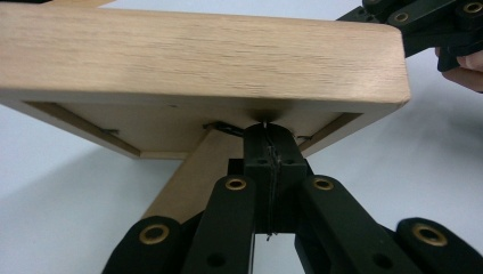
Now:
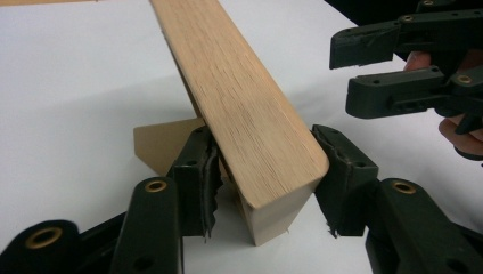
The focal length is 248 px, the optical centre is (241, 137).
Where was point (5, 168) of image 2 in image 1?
[14, 193]
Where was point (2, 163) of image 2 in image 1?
[12, 189]
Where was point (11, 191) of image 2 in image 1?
[24, 212]
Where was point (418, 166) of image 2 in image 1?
[445, 94]
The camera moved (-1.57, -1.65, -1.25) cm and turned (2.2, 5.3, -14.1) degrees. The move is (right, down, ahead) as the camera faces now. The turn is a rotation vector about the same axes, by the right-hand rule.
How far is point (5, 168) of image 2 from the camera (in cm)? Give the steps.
In image 1: (14, 193)
Lens distortion: small
Corrected for the turn = (14, 193) rotated by (-2.2, -5.3, 14.1) degrees = (-43, 143)
Shift in x = -43 − 5 = -48 px
Pixels from centre = -43 − 241 = -284 px
Depth = (focal length × move right − pixels from centre × move ahead) / shift = (248 × (-1.57) − (-284) × (-1.25)) / (-48) = (-389.36 − 355) / (-48) = -744.36 / (-48) = 15.5 cm
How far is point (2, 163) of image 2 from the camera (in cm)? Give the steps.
In image 1: (12, 189)
Lens distortion: small
Corrected for the turn = (12, 189) rotated by (-2.2, -5.3, 14.1) degrees = (-44, 138)
Shift in x = -44 − 2 = -46 px
Pixels from centre = -44 − 241 = -285 px
Depth = (focal length × move right − pixels from centre × move ahead) / shift = (248 × (-1.57) − (-285) × (-1.25)) / (-46) = (-389.36 − 356.25) / (-46) = -745.61 / (-46) = 16.2 cm
